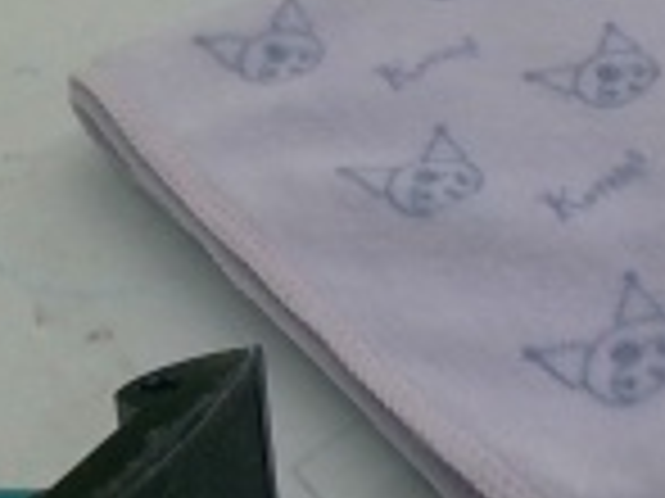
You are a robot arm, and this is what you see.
Farther one, the point at (513,205) or the point at (237,405)? point at (513,205)
Estimate the distance between the camera and the point at (567,174). I need it in cm. Just the number. 20.7
Are the camera and the point at (549,292) less than 30 cm apart? Yes.
If you measured straight from the point at (346,409) to the point at (549,292) with a ruler, what would you get, in cm? Just the number. 4.5
In this picture, how far from the camera is the point at (472,205), in cm? Just the number. 20.4
Please tell me the depth of the point at (612,178) as seen from the camera. I need it in cm. Just the number. 20.3
